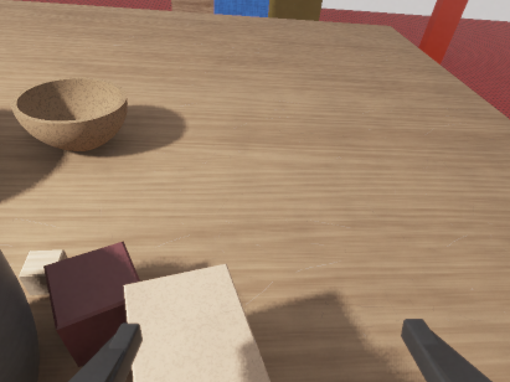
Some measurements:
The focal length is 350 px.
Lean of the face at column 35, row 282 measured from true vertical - 1°
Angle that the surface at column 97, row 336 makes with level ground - 90°
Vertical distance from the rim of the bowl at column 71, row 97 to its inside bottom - 0.043 metres
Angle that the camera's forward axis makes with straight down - 52°
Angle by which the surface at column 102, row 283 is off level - 0°
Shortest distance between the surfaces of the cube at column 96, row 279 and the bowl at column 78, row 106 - 0.146 metres
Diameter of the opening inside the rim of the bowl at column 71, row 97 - 0.089 metres
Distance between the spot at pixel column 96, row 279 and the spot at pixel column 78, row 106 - 0.258 metres
